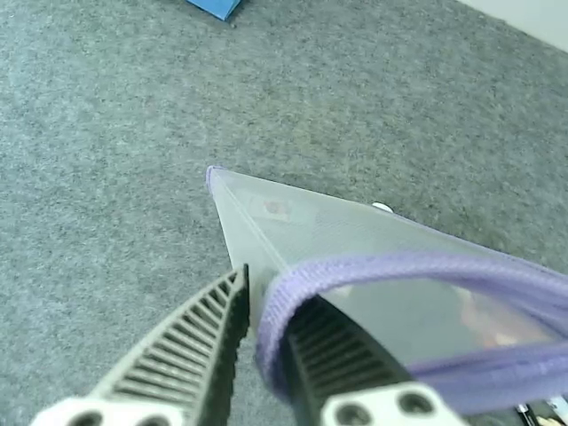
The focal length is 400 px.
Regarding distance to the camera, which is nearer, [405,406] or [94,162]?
[405,406]

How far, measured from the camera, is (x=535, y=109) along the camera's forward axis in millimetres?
388

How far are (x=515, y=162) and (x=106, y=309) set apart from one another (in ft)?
1.226

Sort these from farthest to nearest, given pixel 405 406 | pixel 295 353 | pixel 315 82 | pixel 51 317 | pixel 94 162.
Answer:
pixel 315 82 > pixel 94 162 > pixel 51 317 > pixel 295 353 > pixel 405 406

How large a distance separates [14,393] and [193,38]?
12.79 inches

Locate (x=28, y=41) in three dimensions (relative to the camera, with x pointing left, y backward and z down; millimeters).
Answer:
(230, -362, -156)

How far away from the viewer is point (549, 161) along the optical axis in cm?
37.4

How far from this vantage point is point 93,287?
1.014ft

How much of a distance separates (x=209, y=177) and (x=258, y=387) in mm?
171

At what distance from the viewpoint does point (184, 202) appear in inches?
13.11

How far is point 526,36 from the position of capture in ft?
1.351

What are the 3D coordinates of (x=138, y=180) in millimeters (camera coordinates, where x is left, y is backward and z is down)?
(120, -334, -28)

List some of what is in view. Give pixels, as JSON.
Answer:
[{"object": "pouch", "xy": [354, 257]}]

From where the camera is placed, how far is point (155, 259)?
0.319 meters

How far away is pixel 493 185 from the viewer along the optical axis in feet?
1.187

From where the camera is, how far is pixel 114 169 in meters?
0.336

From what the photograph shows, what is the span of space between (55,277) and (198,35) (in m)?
0.246

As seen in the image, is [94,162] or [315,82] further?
[315,82]
